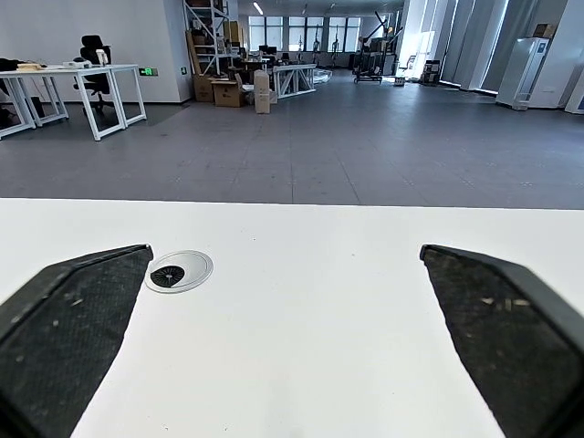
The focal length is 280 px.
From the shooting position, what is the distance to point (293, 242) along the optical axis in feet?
1.108

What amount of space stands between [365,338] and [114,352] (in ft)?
0.663

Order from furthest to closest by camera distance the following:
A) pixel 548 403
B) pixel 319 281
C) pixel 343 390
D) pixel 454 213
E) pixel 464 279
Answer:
pixel 454 213 → pixel 319 281 → pixel 343 390 → pixel 464 279 → pixel 548 403

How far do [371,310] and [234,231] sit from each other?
190mm

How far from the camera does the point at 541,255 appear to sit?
33.9 centimetres

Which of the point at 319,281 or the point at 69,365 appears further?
the point at 319,281

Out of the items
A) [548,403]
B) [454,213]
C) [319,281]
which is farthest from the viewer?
[454,213]

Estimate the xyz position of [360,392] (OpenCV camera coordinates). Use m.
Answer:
(0.053, 0.114, 0.203)

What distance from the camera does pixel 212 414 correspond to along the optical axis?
0.621 feet

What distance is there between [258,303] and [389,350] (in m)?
0.121

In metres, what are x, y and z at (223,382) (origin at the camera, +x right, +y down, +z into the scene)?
(-0.048, 0.108, 0.206)

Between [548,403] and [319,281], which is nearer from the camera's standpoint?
[548,403]

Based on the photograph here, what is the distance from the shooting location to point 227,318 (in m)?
0.249

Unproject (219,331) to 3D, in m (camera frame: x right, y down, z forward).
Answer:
(-0.059, 0.081, 0.239)

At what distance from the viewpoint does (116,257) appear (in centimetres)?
8.2

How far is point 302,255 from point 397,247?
11.7 centimetres

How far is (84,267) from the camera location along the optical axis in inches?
2.49

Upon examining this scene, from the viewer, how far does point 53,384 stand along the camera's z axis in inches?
2.39

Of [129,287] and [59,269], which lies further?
[129,287]

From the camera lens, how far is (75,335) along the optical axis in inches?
2.65

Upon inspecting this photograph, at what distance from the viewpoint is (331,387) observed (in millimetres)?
205

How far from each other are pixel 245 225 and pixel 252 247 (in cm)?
4.6

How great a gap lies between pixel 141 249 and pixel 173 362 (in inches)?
6.30
